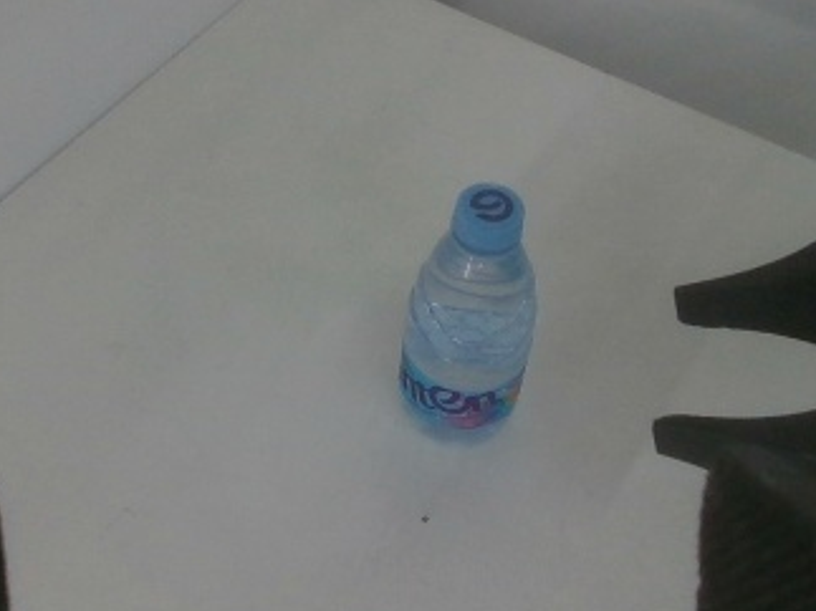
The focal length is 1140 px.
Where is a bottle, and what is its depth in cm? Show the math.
Position in the image: (471, 326)
Edges: (410, 298), (535, 316)
Size in the image = √((535 - 410)² + (316 - 298)²) = 126 px
True size ≈ 6.1 cm
Distance = focal length × true size / size in the image = 1140 × 6.1 / 126 = 55.2 cm
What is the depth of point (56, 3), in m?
0.683
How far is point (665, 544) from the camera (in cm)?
58.3
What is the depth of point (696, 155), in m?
0.758
